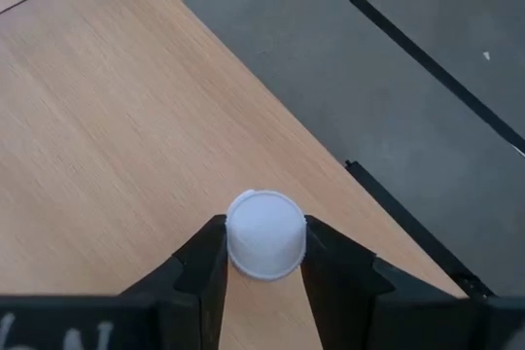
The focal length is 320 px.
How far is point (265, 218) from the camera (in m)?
0.09
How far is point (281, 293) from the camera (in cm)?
14.4
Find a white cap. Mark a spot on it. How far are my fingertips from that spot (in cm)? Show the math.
Where the fingertips would meet: pixel (262, 227), depth ≈ 10.9 cm
White cap: pixel (266, 223), depth ≈ 9.3 cm
Forward = object depth - fingertip depth = 9.3 - 10.9 = -1.6 cm
Right of the fingertips ≈ 0.0 cm
Down from the fingertips ≈ -0.4 cm
Total distance = √(forward² + right² + down²) = √((-1.6)² + 0.0² + (-0.4)²) = 1.6 cm
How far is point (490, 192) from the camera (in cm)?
96.3
